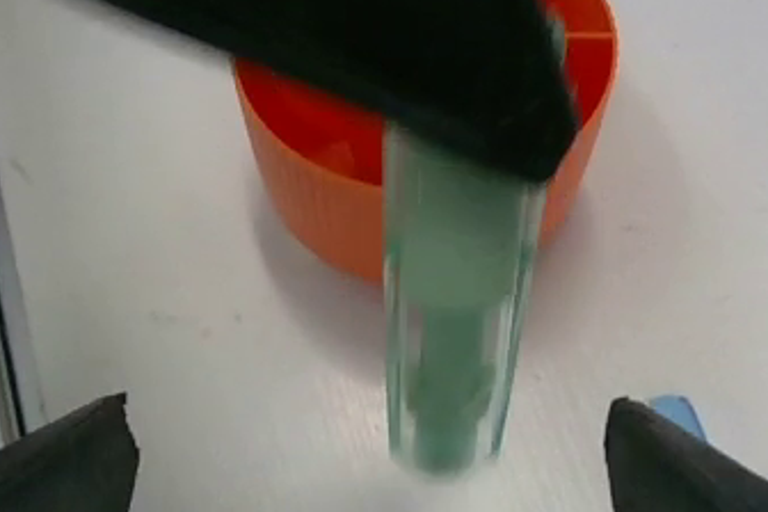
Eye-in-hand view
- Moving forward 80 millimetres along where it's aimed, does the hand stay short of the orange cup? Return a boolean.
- True
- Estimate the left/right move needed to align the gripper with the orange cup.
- 25 millimetres left.
